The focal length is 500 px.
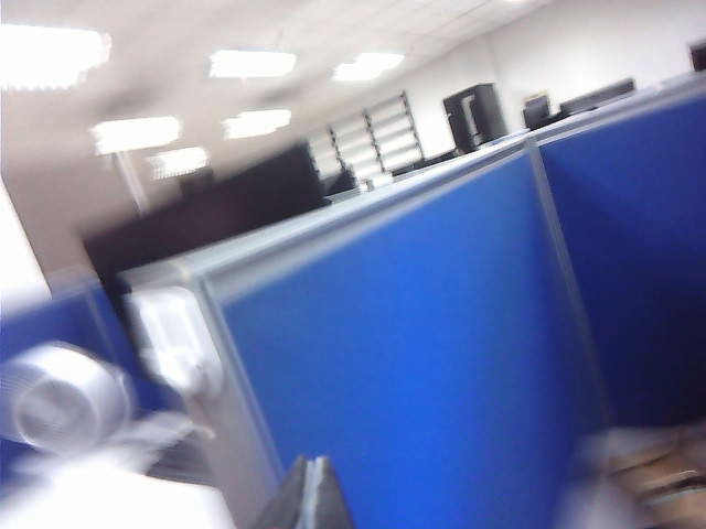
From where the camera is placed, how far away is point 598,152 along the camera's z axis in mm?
636

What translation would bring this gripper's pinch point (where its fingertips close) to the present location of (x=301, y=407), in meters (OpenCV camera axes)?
(-0.023, 0.036, 0.168)

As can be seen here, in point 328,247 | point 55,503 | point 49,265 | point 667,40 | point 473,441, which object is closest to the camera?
point 328,247

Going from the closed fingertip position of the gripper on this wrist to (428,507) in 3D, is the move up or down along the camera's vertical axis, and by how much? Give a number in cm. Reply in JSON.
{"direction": "down", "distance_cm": 13.3}

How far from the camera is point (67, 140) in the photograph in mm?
4260

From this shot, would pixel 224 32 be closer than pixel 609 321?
No

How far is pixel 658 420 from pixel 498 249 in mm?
404

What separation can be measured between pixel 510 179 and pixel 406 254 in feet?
0.94

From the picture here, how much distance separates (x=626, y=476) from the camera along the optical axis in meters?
0.63

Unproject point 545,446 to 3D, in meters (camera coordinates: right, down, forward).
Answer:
(0.210, 0.208, 0.577)

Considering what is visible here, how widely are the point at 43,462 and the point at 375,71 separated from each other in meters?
5.22

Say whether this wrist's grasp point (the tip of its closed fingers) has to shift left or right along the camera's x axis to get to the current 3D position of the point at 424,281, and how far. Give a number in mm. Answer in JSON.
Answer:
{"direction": "right", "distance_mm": 58}

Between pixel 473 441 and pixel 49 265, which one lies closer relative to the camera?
pixel 473 441

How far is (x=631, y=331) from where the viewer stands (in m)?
0.69

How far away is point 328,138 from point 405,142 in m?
0.90

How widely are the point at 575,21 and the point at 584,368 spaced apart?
4962 millimetres

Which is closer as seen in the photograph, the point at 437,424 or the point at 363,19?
the point at 437,424

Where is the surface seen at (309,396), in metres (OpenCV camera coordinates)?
(-0.028, 0.070, 0.269)

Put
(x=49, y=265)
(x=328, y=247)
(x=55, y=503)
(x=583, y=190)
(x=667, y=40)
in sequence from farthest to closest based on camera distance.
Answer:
(x=667, y=40) → (x=49, y=265) → (x=55, y=503) → (x=583, y=190) → (x=328, y=247)

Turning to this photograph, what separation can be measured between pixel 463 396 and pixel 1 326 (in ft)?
2.94

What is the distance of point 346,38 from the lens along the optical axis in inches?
185.49

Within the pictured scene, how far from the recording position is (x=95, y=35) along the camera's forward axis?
144.30 inches

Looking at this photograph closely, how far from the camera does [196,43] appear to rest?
4157 millimetres

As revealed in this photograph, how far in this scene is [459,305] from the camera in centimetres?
43.9

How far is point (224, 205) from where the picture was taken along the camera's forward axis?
889 mm

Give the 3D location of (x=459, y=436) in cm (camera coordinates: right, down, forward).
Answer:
(7.9, 13.9, 40.6)

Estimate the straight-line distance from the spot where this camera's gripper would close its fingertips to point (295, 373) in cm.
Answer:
17.0
